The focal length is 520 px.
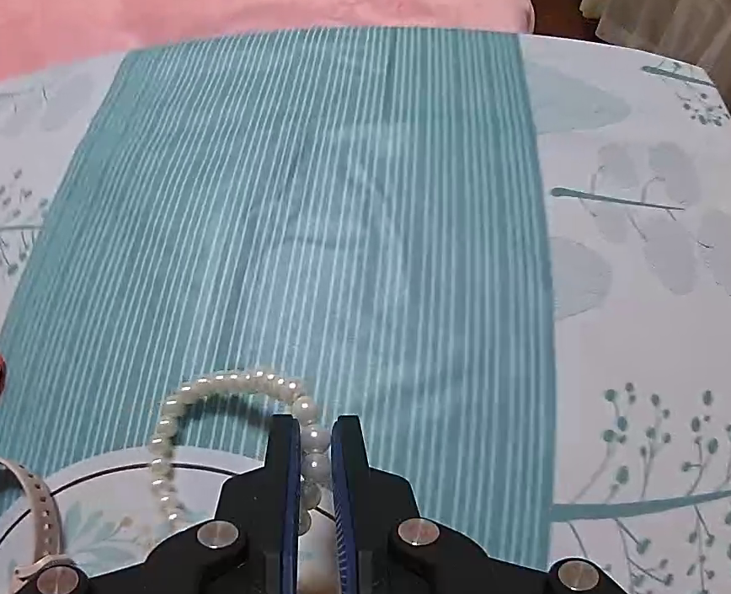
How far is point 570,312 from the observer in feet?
0.60

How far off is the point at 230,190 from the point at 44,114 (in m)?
0.15

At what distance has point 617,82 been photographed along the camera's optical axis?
240 mm

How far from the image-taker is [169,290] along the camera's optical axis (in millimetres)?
194

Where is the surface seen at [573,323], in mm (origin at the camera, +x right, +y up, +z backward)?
(78, -9, -182)

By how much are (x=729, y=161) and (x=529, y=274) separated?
5.81 inches

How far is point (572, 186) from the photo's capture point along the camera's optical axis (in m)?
0.21

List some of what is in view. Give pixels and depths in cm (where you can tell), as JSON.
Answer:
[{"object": "teal-striped tabletop", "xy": [331, 200], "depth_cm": 21.0}, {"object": "white pearl bracelet", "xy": [203, 393]}]

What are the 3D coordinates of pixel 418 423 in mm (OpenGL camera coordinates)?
(18, -42, -169)

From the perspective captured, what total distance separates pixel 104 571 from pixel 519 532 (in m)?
0.14

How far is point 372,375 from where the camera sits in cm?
17.7

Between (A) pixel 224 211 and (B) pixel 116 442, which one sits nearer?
(B) pixel 116 442

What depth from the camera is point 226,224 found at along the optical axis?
0.21 meters

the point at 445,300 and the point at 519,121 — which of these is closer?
the point at 445,300

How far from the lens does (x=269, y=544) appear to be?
0.08 m

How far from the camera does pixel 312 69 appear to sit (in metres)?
0.25

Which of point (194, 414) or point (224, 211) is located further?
point (224, 211)

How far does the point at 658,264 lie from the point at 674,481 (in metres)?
0.09
